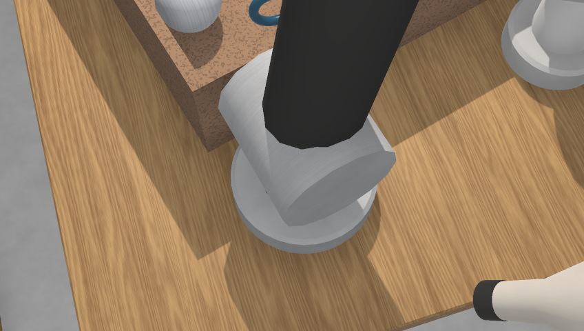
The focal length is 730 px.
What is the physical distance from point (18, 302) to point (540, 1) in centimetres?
118.4

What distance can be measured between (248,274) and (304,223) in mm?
95

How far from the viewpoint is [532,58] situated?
2.304ft

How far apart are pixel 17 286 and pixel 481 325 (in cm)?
94.4

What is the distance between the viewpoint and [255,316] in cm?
64.0

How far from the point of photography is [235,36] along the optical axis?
750 millimetres

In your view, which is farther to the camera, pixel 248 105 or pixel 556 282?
pixel 248 105

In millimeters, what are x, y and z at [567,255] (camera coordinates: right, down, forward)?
(250, 81, 661)

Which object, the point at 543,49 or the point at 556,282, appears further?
the point at 543,49

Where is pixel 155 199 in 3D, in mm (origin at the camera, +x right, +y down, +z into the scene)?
(-127, 32, 683)

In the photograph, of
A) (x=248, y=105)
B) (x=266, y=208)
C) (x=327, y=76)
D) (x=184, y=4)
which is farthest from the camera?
(x=184, y=4)

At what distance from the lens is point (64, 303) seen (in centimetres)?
147.9

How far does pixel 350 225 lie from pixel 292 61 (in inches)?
8.77

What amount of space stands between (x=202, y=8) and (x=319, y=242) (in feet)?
0.834

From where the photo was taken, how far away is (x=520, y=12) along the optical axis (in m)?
0.723

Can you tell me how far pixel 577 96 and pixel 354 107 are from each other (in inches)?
13.54

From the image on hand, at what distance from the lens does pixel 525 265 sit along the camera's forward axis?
0.657m

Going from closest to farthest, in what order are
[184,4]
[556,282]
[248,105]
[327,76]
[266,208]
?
[327,76]
[556,282]
[248,105]
[266,208]
[184,4]

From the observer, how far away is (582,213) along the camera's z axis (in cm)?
67.7

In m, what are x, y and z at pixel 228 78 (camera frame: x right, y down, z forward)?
(-0.052, -0.072, 0.606)

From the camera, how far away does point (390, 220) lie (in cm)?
67.4

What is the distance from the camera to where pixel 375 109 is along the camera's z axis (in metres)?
0.720

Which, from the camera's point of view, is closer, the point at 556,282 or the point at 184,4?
the point at 556,282
